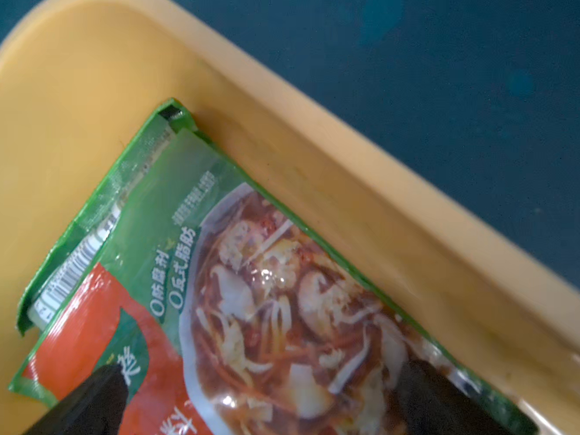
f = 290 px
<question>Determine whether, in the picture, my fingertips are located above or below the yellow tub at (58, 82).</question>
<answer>Below.</answer>
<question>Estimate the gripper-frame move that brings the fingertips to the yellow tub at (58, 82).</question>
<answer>6.7 centimetres to the left / 8.2 centimetres up / 4.4 centimetres forward.</answer>
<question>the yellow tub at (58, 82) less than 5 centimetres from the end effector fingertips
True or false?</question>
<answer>False.</answer>
